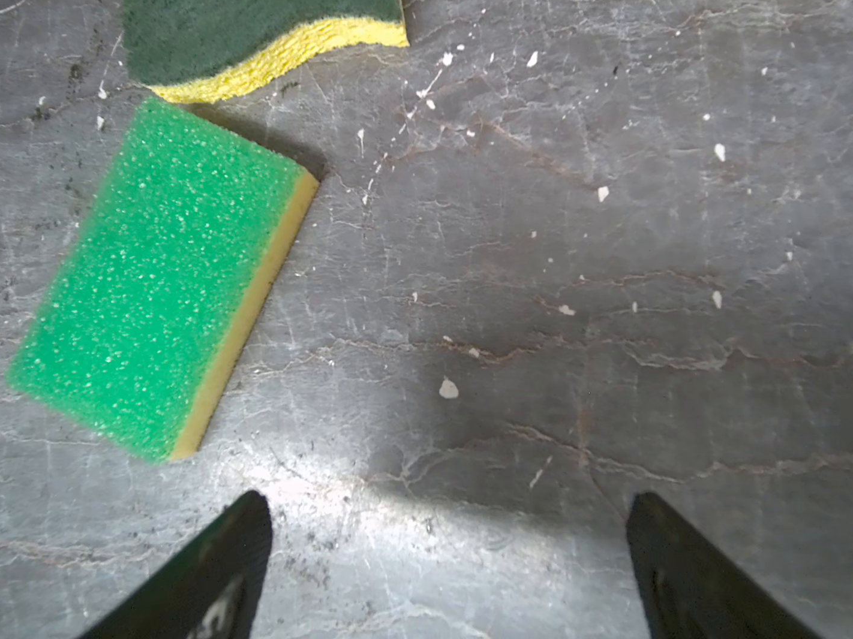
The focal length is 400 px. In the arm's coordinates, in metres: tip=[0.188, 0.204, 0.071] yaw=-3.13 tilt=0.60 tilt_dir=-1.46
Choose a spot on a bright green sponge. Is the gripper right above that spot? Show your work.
Bright green sponge: pixel (162, 280)
Going straight down, the gripper lands at: (457, 438)
Error right in the image ≈ -0.107 m
Error up in the image ≈ 0.056 m
Image right, in the arm's axes = (cos(yaw), sin(yaw)) = (cos(-3.13), sin(-3.13)) = (-1.000, -0.012)
Image up, in the arm's axes = (-sin(yaw), cos(yaw)) = (0.012, -1.000)
Move = error right × image right + error up × image up = -0.107 × (-1.000, -0.012) + 0.056 × (0.012, -1.000) = (0.108, -0.055) m
Target = tip + move = (0.188, 0.204) + (0.108, -0.055) = (0.296, 0.149) m
Length of the move = √(0.108² + (-0.055)²) = 0.121 m
Lined up (within 0.02 m)? 0.121 ≥ 0.02, so no
